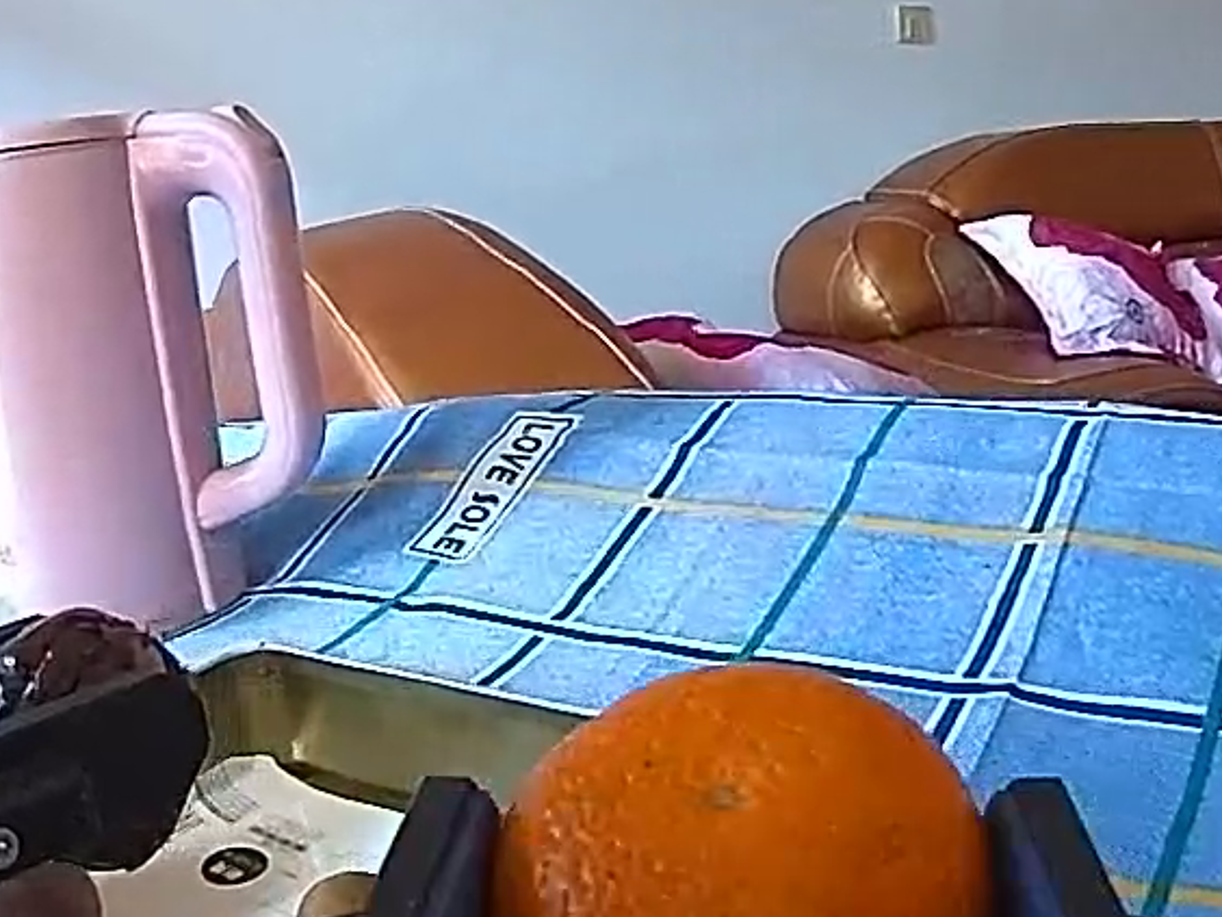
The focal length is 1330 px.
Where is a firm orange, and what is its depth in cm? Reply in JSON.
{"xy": [744, 874], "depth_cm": 10.1}
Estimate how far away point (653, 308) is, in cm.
272.6
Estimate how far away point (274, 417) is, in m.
0.512
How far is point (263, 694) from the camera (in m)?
0.380
